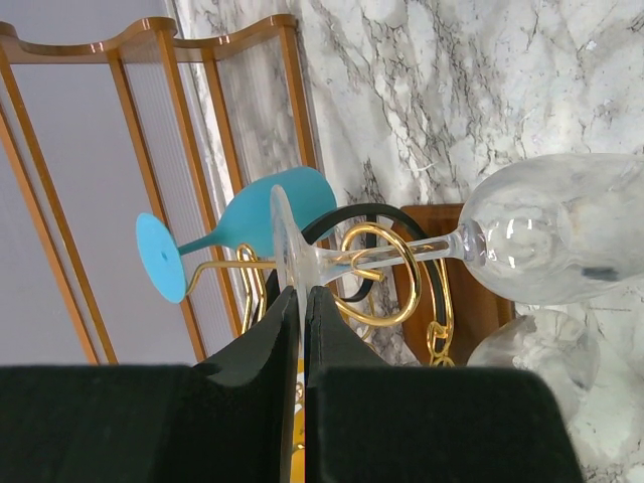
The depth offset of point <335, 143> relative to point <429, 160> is 3 inches.
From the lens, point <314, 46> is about 18 inches away.
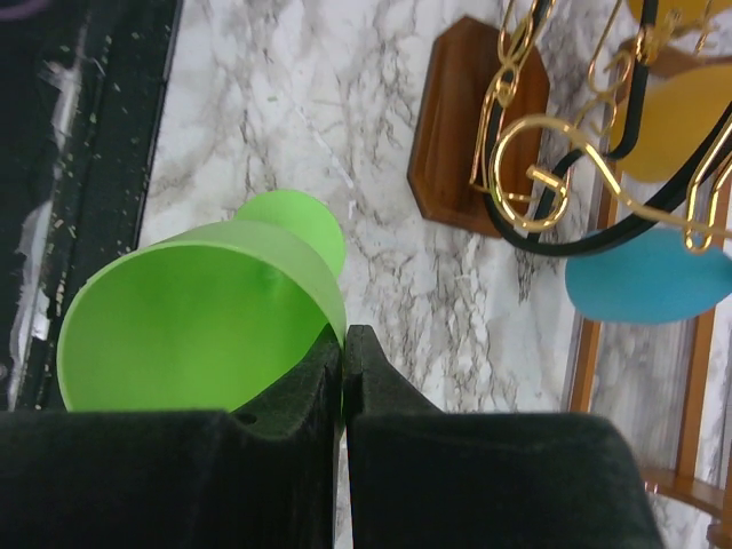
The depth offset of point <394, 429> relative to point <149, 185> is -13 inches.
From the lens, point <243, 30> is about 16 inches away.
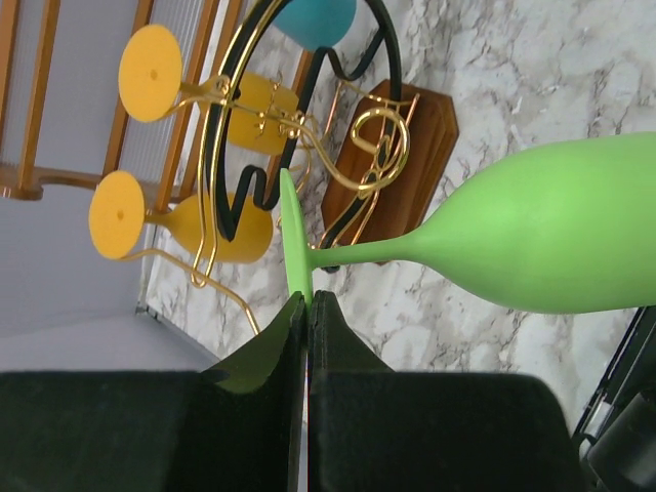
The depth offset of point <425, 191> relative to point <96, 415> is 17 inches.
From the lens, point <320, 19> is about 16 inches away.
